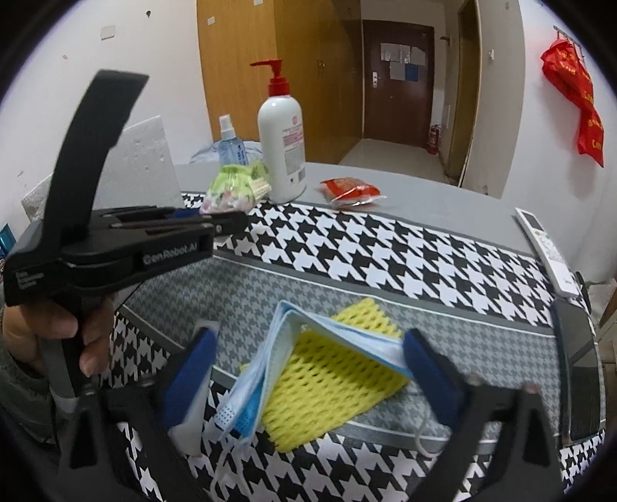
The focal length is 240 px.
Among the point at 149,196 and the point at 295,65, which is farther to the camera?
the point at 295,65

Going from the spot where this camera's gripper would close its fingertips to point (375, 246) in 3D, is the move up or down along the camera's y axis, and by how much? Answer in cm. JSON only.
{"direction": "up", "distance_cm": 5.4}

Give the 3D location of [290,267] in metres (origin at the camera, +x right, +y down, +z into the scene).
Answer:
(-0.017, 0.005, 0.228)

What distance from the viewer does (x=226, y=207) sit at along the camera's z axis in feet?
0.582

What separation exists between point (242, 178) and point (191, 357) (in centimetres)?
16.4

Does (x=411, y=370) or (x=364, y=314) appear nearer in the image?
(x=411, y=370)

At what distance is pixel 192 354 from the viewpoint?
79 millimetres

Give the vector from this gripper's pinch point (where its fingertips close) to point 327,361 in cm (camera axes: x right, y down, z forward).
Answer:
(1.1, 2.7, 1.5)

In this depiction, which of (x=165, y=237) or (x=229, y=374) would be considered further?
(x=229, y=374)

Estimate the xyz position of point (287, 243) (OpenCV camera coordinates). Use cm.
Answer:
(-2.3, -2.0, 25.4)

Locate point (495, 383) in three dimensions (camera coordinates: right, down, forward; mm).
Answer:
(144, 93, 121)

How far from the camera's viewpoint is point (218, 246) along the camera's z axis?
0.259m

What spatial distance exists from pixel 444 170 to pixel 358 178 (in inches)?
104.44

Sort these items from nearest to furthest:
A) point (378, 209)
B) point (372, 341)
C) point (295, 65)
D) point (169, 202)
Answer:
point (372, 341) → point (169, 202) → point (378, 209) → point (295, 65)

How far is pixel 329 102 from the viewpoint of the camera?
69.68 inches

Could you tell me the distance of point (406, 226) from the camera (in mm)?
268

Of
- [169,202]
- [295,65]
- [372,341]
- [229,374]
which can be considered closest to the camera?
[372,341]

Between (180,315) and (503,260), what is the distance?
0.359 metres

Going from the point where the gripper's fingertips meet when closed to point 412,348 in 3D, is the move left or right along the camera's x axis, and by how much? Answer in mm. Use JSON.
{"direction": "right", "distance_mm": 45}

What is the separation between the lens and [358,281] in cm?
20.9

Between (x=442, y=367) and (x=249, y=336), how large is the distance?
0.142 metres

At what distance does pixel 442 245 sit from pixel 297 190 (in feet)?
0.670

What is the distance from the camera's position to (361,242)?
251 mm

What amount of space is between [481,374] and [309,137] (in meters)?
1.814

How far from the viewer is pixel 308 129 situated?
1.546 m

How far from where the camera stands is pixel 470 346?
14.9 centimetres

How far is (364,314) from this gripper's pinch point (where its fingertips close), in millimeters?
51
